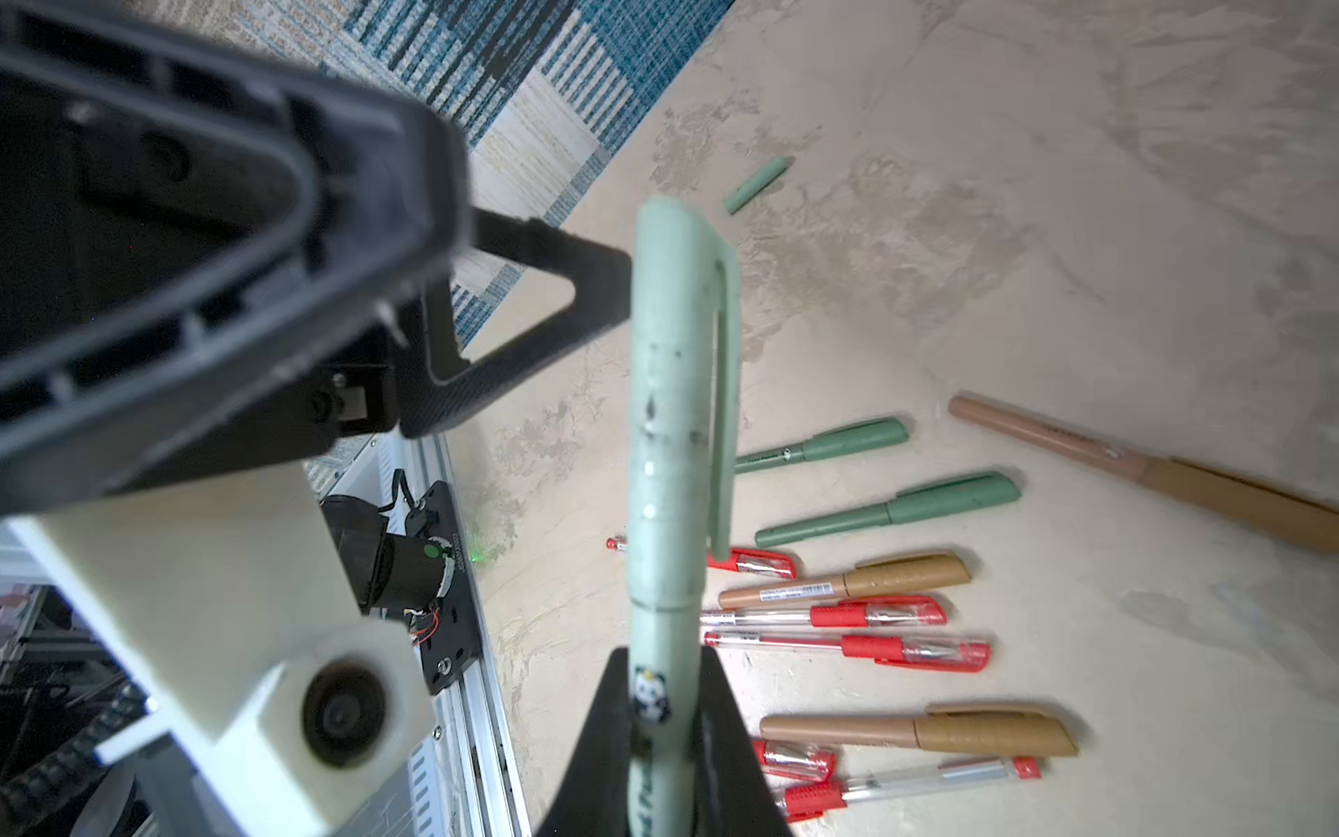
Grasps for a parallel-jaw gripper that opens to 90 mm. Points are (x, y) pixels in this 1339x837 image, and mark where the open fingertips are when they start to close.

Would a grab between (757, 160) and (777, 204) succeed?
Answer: Yes

